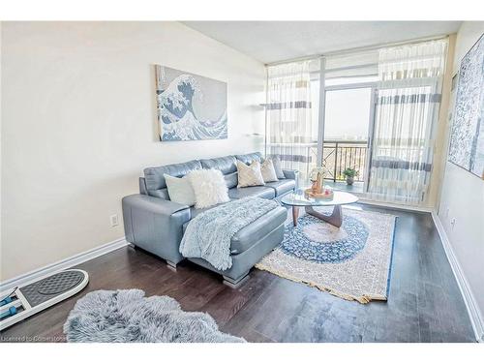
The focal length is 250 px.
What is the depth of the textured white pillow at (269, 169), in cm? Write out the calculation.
Endpoints: (265, 159), (272, 182)
Physical size ≈ 37.0 cm
Apparent size = √((272 − 265)² + (182 − 159)²) = 24 px
Depth = focal length × physical size / apparent size = 250 × 37.0 / 24 = 385.4 cm
